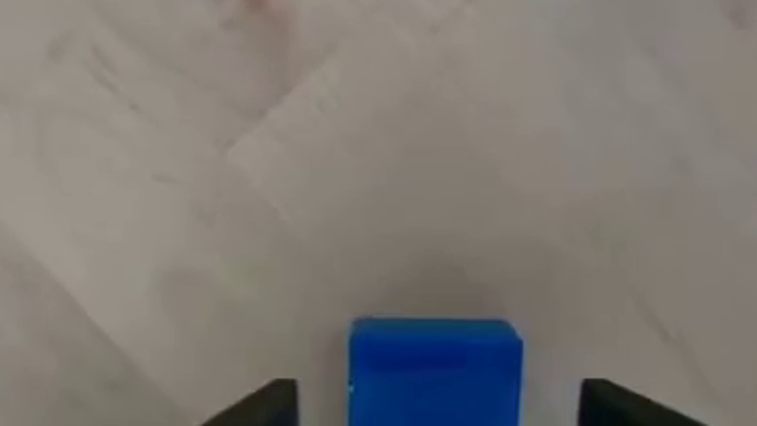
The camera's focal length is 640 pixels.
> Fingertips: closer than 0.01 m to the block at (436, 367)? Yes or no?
no
